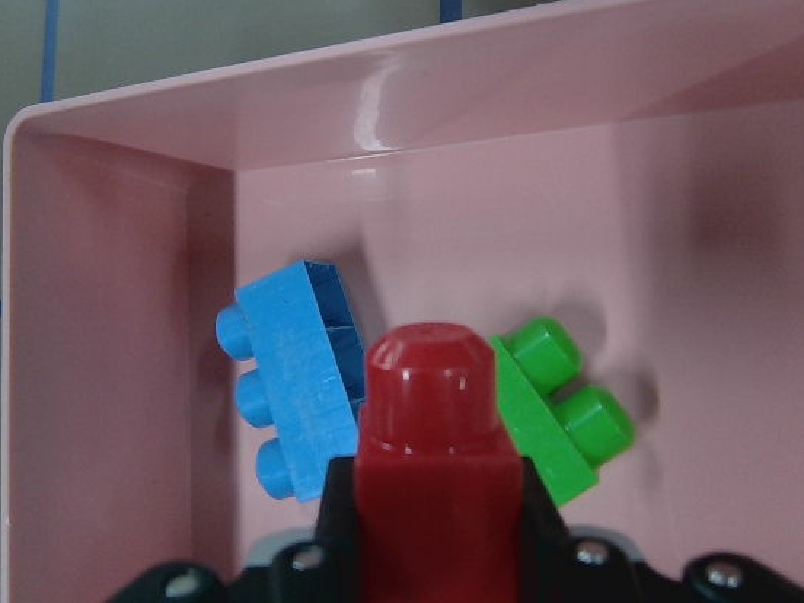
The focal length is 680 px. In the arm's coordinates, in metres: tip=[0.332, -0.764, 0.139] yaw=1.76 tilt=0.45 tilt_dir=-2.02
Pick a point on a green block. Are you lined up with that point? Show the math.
Green block: pixel (576, 434)
Going straight down, the gripper lands at: (430, 497)
Gap right in the image ~ 0.023 m
Gap up in the image ~ 0.004 m
Image right, in the arm's axes = (cos(yaw), sin(yaw)) = (cos(1.76), sin(1.76)) = (-0.188, 0.982)
Image up, in the arm's axes = (-sin(yaw), cos(yaw)) = (-0.982, -0.188)
Move = gap right * image right + gap up * image up = 0.023 * (-0.188, 0.982) + 0.004 * (-0.982, -0.188) = (-0.008, 0.022) m
Target = tip + move = (0.332, -0.764) + (-0.008, 0.022) = (0.324, -0.742) m
Length of the move = sqrt((-0.008)**2 + 0.022**2) = 0.023 m
Lined up (within 0.02 m)? 0.023 >= 0.02, so no
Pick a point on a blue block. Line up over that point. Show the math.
Blue block: pixel (287, 319)
Going straight down, the gripper lands at: (430, 497)
Gap right in the image ~ -0.090 m
Gap up in the image ~ 0.050 m
Image right, in the arm's axes = (cos(yaw), sin(yaw)) = (cos(1.76), sin(1.76)) = (-0.188, 0.982)
Image up, in the arm's axes = (-sin(yaw), cos(yaw)) = (-0.982, -0.188)
Move = gap right * image right + gap up * image up = -0.090 * (-0.188, 0.982) + 0.050 * (-0.982, -0.188) = (-0.032, -0.098) m
Target = tip + move = (0.332, -0.764) + (-0.032, -0.098) = (0.300, -0.862) m
Length of the move = sqrt((-0.032)**2 + (-0.098)**2) = 0.103 m
Lined up before the move (within 0.02 m)? 0.103 >= 0.02, so no
